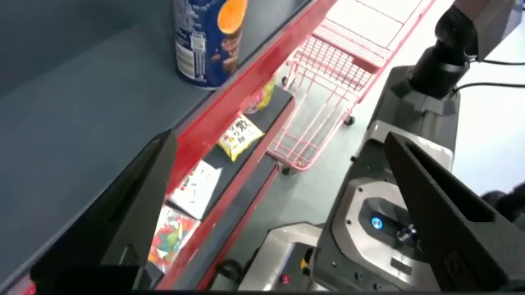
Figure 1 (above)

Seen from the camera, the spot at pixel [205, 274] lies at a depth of 37.8 inches.
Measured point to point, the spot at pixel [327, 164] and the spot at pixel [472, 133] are 38.1 inches apart.
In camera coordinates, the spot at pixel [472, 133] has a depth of 63.9 inches.
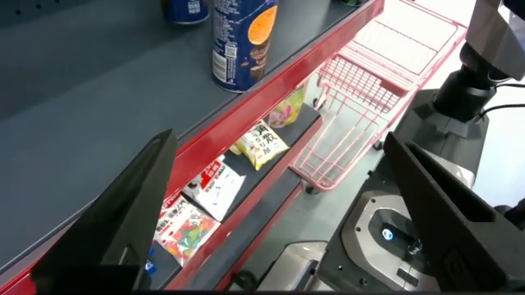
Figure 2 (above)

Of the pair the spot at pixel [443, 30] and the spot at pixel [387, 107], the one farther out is the spot at pixel [443, 30].
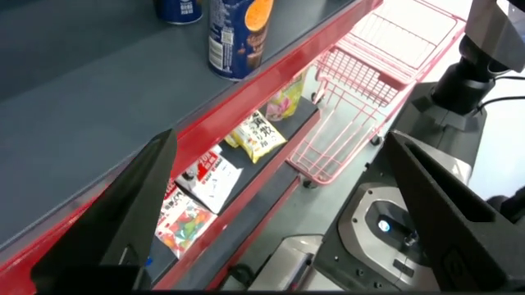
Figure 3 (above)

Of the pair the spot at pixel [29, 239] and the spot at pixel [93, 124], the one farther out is the spot at pixel [93, 124].
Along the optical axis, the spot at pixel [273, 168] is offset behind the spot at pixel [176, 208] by 7.2 inches.
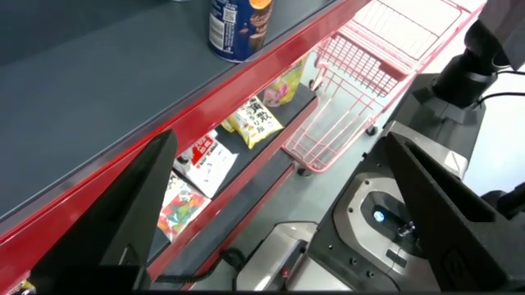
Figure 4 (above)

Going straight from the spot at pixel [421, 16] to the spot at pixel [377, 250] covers 40.7 inches.
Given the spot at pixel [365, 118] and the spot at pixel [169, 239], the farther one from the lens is the spot at pixel [365, 118].
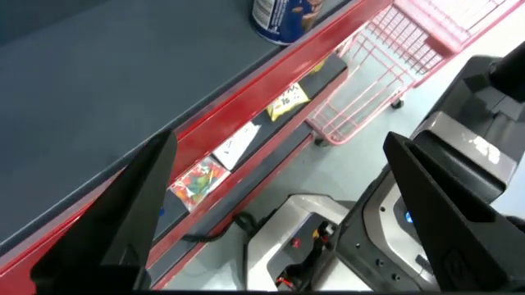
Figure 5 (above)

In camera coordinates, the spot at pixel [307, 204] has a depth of 38.7 inches.
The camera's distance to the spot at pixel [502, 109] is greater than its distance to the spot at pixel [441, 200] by 14.3 inches.
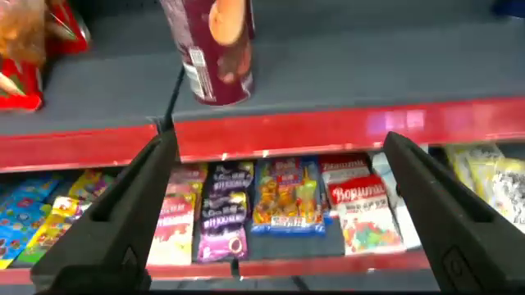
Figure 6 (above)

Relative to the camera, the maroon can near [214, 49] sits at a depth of 8.8 inches.
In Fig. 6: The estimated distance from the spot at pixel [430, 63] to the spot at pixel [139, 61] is 13.7 inches.
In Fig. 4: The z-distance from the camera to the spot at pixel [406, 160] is 4.2 inches.
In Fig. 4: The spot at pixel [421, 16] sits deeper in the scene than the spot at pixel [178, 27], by 26.9 inches.
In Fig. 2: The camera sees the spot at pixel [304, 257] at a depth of 37.6 inches.
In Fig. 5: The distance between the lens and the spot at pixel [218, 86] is 9.2 inches.
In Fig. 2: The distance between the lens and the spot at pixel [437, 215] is 3.5 inches.
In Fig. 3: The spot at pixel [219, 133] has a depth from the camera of 12.2 inches.
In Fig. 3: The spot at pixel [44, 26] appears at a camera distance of 13.1 inches.
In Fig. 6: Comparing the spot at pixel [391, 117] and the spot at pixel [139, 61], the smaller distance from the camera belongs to the spot at pixel [391, 117].
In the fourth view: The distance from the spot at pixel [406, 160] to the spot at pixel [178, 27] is 12.3 inches.
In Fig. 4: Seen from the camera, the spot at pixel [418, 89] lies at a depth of 21.4 inches.
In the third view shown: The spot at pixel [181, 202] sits 24.5 inches from the camera.
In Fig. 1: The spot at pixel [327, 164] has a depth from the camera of 56.9 inches.
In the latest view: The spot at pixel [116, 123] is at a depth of 10.7 inches.
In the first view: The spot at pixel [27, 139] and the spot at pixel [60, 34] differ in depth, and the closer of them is the spot at pixel [27, 139].
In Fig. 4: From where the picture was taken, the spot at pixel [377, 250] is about 13.9 inches away.
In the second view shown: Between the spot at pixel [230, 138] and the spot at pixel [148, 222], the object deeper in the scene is the spot at pixel [230, 138].
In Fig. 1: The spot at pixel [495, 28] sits 15.8 inches from the camera.
